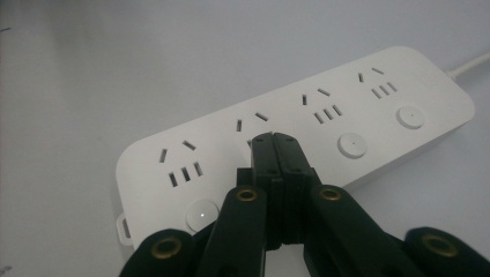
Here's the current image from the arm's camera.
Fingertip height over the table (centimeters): 4.7
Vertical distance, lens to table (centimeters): 14.8
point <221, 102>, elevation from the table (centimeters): 0.0
